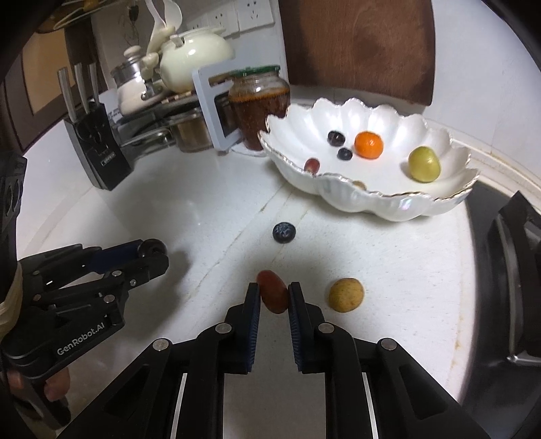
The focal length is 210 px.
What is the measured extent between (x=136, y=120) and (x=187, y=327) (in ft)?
2.163

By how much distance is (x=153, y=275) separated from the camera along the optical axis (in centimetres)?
13.6

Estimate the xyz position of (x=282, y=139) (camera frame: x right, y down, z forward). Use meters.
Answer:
(0.013, -0.128, 0.267)

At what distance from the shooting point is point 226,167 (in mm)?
323

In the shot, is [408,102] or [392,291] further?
[408,102]

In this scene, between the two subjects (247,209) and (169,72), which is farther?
(169,72)

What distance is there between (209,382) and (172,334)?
0.129 meters

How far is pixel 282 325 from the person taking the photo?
0.486 ft

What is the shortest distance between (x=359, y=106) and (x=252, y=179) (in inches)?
9.36

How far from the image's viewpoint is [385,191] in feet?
0.728

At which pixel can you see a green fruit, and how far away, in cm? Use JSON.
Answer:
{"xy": [423, 163], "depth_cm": 19.8}

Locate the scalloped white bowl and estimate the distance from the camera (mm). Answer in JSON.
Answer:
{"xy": [388, 202], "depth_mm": 141}

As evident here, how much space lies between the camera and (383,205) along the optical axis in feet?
0.485

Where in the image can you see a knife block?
[98, 152]

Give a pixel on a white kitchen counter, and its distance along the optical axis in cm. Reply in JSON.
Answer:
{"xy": [388, 256], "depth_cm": 17.2}

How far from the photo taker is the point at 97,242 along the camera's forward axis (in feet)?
0.837

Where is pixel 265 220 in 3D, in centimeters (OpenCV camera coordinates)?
(-0.8, -1.3, 22.7)

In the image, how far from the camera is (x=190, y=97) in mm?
273

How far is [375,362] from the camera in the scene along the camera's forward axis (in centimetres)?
6.2

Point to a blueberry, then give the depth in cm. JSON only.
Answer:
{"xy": [283, 233], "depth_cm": 19.4}

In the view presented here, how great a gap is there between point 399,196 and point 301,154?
0.600 ft

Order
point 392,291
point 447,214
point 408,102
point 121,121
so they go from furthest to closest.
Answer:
point 121,121 → point 408,102 → point 447,214 → point 392,291

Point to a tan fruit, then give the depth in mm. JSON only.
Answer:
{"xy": [346, 293], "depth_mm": 136}
